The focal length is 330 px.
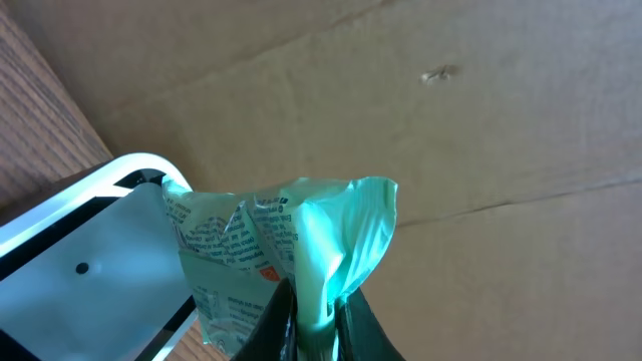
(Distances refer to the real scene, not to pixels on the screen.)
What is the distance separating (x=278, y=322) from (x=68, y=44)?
9.61 inches

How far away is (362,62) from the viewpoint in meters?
0.19

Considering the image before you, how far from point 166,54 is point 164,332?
0.539 feet

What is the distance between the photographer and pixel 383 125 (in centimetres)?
20.8

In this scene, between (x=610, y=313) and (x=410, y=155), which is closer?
(x=410, y=155)

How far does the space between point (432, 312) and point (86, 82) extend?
323 mm

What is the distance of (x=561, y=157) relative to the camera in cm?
20.0

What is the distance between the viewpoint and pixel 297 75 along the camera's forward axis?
0.20 meters

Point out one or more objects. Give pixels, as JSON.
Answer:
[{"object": "crumpled green packet", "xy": [286, 250]}, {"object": "white scanner", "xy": [90, 272]}]

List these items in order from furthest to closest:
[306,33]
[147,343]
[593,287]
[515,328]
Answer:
[515,328]
[593,287]
[306,33]
[147,343]

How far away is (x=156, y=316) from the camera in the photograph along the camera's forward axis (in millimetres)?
150

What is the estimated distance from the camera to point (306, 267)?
0.07 meters

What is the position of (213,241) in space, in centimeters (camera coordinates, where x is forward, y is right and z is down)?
(10.3, -3.3, 2.0)

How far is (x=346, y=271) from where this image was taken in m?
0.08

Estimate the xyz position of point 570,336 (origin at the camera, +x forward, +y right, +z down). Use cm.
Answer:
(27.0, 21.1, 13.2)

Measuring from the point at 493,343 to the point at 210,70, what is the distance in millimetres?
324

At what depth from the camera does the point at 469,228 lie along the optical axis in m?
0.23

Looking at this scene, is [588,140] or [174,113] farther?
[174,113]
